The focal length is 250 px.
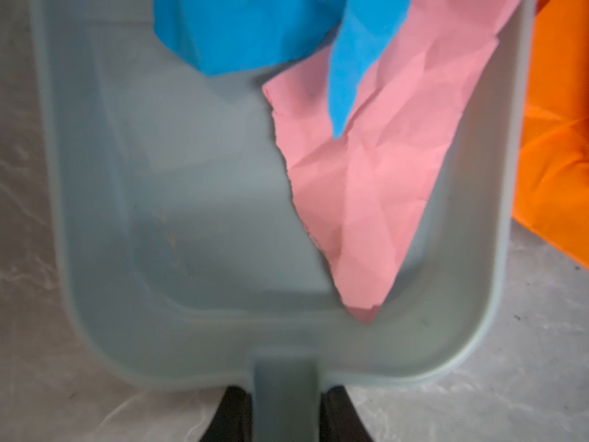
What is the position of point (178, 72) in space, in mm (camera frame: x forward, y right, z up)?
(76, -37, 44)

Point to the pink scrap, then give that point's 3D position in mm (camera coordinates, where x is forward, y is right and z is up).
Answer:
(361, 192), at (82, 22, 9)

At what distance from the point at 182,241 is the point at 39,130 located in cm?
5.7

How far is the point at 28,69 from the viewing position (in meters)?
0.07

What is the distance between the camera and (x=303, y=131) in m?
0.08

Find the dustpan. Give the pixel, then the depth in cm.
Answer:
(189, 229), 8.7 cm

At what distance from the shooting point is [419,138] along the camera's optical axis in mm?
79

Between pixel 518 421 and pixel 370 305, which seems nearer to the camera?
pixel 370 305

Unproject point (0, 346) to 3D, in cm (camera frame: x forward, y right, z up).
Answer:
(9.0, -11.2, -4.4)

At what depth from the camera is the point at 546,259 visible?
9.9 centimetres

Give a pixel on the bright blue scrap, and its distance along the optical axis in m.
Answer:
(246, 34), 0.070 m

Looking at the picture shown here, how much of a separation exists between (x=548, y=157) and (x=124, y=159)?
13.9 cm

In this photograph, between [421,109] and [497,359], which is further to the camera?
[497,359]

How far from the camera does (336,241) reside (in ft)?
0.29

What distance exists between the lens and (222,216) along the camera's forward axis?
0.09 m

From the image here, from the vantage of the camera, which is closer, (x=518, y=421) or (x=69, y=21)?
(x=69, y=21)

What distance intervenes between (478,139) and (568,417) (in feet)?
0.41

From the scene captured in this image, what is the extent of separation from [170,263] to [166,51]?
0.07m

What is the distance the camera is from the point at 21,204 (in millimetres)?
81

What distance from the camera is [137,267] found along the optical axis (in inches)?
3.48

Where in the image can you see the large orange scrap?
[583, 153]
